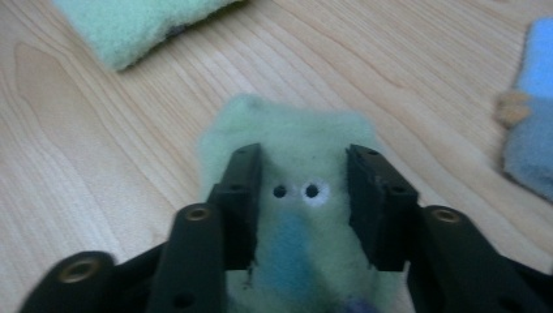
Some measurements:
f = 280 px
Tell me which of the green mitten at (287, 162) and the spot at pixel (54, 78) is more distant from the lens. the spot at pixel (54, 78)
